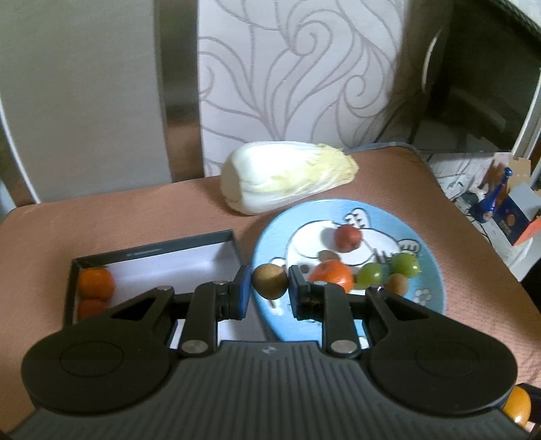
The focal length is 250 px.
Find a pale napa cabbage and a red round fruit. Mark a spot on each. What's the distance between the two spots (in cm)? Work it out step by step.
Pale napa cabbage: at (263, 176), depth ≈ 26.2 cm
Red round fruit: at (348, 237), depth ≈ 25.6 cm
Offset across the image ≈ 10.9 cm
Depth offset = 26.2 - 25.6 = 0.6 cm
Total distance = sqrt(offset across the image^2 + depth offset^2) = sqrt(10.9^2 + 0.6^2) = 10.9 cm
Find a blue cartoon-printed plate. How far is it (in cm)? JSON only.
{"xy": [293, 239], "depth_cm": 27.0}
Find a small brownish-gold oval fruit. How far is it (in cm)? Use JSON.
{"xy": [397, 283], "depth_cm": 22.0}
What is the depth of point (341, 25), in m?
0.343
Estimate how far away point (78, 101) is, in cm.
24.9
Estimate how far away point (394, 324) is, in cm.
6.5
